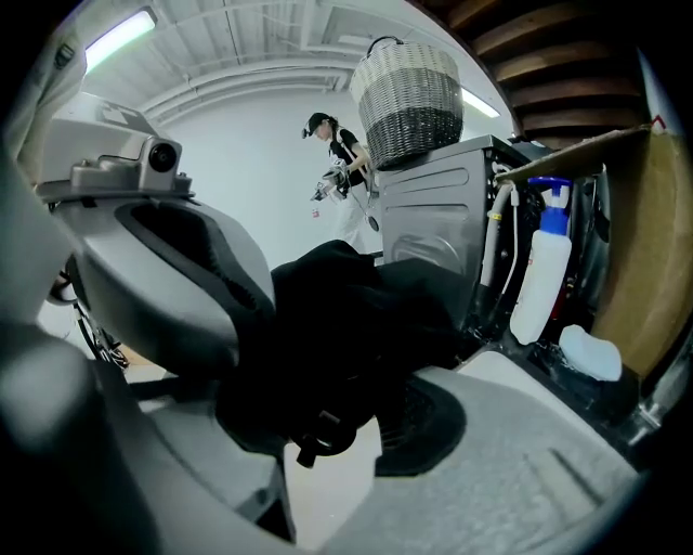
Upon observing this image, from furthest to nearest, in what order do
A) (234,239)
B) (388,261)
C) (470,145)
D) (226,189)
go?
(226,189) → (388,261) → (470,145) → (234,239)

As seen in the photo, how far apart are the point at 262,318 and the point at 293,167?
197.3cm

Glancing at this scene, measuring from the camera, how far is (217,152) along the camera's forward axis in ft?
4.123

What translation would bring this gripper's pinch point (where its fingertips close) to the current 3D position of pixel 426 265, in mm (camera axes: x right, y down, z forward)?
(190, -73, 231)

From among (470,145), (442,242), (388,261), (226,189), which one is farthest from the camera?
(226,189)

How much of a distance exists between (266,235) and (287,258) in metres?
0.341

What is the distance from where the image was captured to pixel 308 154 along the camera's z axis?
1554 mm

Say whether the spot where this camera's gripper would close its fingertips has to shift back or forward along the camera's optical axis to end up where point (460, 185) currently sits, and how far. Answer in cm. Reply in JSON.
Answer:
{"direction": "forward", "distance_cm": 23.0}

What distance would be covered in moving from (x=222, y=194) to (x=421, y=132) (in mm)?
1876

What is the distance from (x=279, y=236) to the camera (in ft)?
5.680

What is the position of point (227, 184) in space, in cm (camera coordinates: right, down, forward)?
(-120.4, -93.9, 140.7)

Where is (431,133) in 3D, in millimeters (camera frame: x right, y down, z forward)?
(262, -414, 364)

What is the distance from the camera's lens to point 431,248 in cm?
50.0

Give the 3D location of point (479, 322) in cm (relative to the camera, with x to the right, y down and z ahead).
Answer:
(17.3, 6.1, 17.0)

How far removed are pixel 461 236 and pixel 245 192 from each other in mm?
1899

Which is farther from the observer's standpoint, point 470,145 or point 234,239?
point 470,145

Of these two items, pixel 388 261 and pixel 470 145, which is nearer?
pixel 470 145

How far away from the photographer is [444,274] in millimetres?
279

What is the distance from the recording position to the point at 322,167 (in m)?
1.641

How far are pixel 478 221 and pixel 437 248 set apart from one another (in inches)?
6.33

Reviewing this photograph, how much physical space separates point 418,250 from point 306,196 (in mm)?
1514

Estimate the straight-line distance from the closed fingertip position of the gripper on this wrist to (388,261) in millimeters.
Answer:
738

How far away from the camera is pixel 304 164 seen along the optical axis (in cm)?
157.9

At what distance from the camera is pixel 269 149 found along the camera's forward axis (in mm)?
1420

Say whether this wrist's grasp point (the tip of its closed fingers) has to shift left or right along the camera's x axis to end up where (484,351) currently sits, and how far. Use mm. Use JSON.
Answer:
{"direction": "right", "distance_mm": 165}

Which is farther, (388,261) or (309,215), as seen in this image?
(309,215)

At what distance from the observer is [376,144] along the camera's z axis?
492 millimetres
